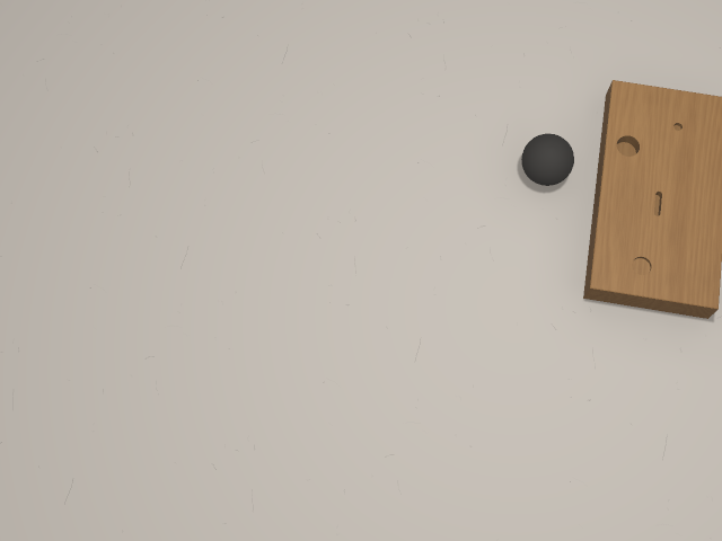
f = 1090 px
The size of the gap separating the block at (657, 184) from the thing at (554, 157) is 1.9 centimeters.
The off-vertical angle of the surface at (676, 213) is 90 deg.
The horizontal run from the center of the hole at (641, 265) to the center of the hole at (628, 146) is 8.7 centimeters.
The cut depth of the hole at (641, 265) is 0.3 centimeters.
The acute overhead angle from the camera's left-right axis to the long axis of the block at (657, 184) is 80 deg.
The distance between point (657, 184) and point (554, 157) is 7.3 centimeters.
